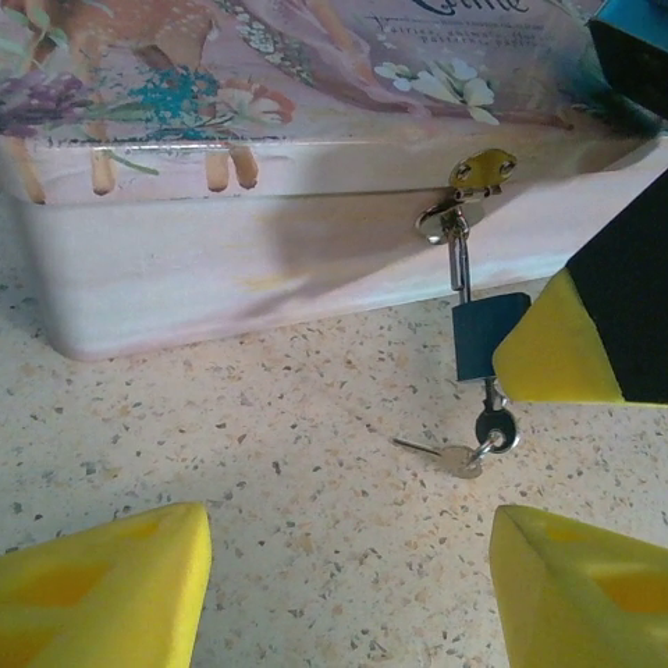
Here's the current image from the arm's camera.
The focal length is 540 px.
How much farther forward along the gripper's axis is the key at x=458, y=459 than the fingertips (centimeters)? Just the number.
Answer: 8.1
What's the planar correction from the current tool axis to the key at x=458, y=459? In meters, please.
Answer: right by 0.038, down by 0.052
